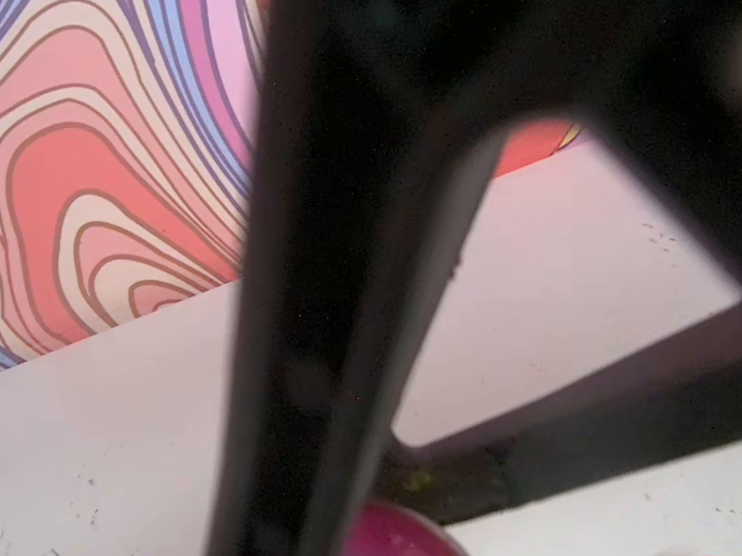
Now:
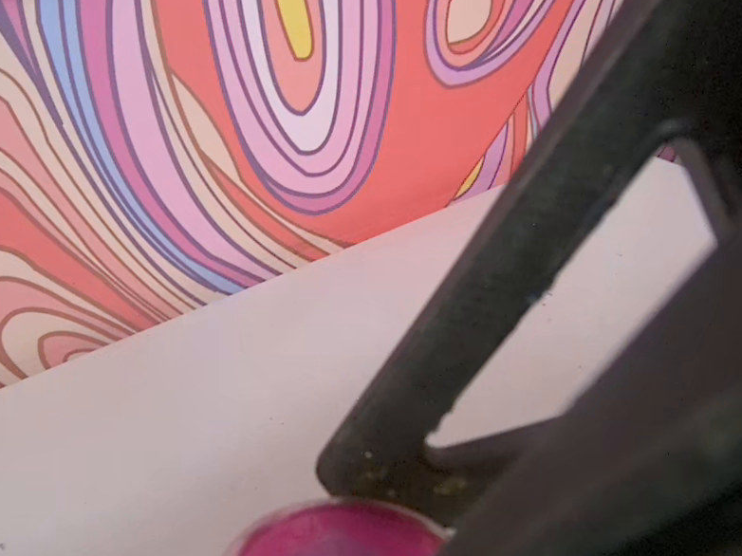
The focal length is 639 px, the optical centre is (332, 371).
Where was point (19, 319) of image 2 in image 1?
[111, 266]
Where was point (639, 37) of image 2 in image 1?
moved
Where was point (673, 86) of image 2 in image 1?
moved
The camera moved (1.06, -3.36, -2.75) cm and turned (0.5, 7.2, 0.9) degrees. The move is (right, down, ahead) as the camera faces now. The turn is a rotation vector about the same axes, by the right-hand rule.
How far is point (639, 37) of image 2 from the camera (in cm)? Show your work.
Same point in image 1: it moved, so can't triangulate
Depth ≈ 7.6 cm
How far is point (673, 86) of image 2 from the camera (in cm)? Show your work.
Same point in image 1: it moved, so can't triangulate
Depth ≈ 7.7 cm
